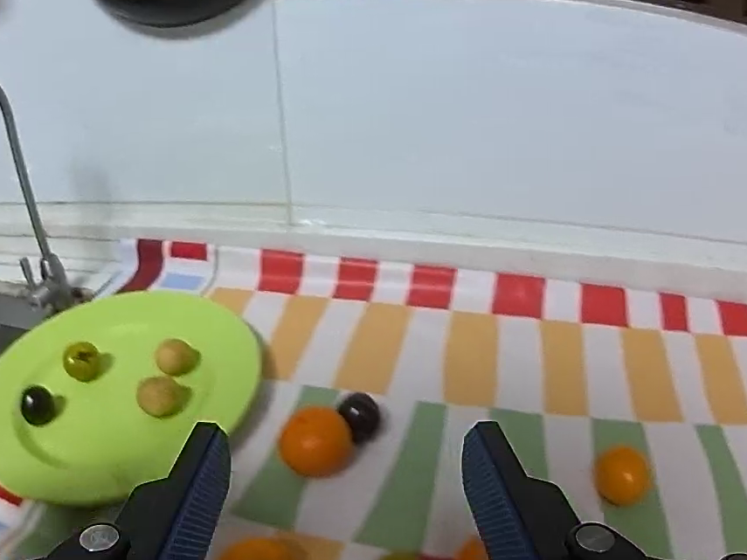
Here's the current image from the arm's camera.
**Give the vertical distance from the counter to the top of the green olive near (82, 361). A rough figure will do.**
3 cm

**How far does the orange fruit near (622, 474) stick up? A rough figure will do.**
3 cm

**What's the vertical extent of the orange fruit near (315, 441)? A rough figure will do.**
3 cm

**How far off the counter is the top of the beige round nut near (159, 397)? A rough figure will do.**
3 cm

